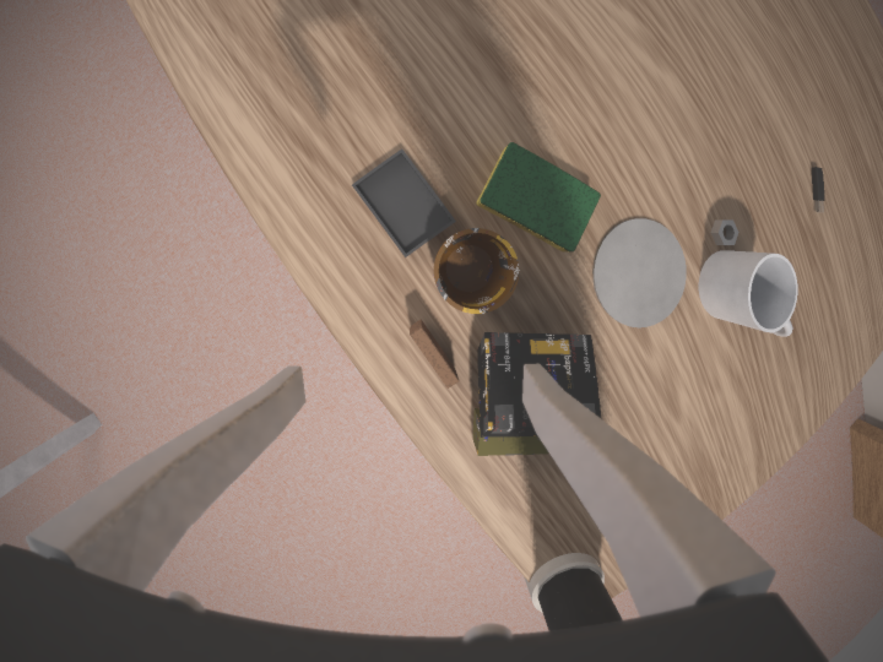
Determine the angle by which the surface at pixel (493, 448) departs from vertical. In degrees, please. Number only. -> 90
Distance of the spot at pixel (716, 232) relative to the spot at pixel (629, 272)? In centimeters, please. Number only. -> 11.0
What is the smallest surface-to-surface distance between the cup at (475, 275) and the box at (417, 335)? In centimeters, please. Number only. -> 2.8
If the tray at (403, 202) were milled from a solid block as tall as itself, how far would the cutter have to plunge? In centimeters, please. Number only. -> 0.8
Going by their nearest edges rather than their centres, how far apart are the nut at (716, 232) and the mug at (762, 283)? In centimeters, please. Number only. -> 0.6
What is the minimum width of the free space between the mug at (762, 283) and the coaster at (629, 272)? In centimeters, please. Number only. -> 2.0
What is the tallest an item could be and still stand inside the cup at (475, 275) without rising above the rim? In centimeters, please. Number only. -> 4.6
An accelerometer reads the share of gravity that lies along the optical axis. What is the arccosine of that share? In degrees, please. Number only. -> 11
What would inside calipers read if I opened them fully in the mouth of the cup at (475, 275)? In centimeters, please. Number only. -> 5.8
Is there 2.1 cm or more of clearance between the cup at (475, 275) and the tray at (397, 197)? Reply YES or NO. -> NO
